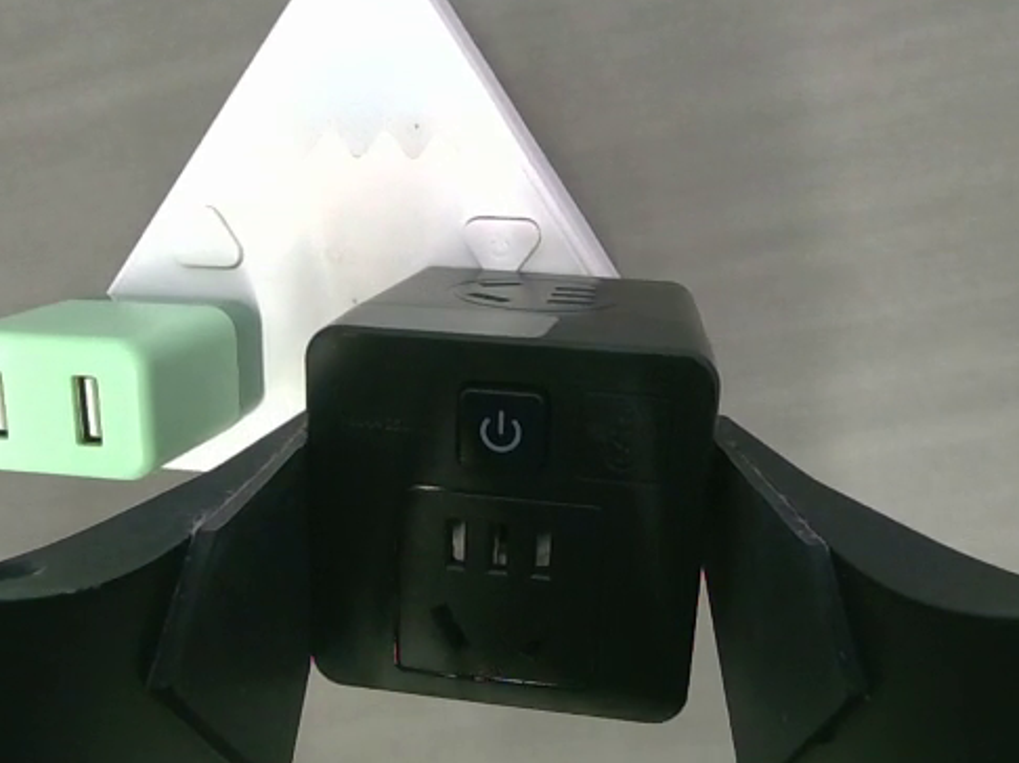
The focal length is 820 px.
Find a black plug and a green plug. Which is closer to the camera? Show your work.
Black plug: at (512, 426), depth ≈ 11.3 cm
Green plug: at (82, 388), depth ≈ 13.9 cm
Comparison: 11.3 < 13.9
Closer to the camera: black plug
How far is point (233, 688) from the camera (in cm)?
9.5
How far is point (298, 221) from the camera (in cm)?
17.7
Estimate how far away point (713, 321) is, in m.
0.20
